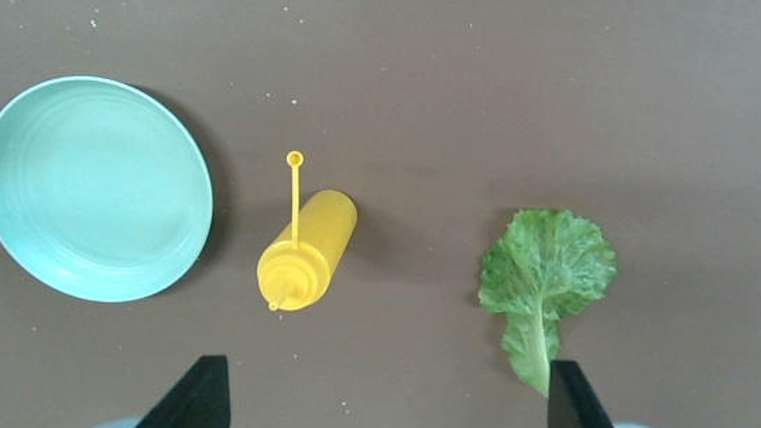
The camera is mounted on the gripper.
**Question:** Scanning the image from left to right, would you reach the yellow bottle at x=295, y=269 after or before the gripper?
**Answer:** before

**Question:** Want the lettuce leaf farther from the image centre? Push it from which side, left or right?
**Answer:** left

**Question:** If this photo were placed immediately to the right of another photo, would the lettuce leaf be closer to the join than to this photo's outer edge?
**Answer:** no

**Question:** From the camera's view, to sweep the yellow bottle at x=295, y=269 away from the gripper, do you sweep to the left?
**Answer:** yes

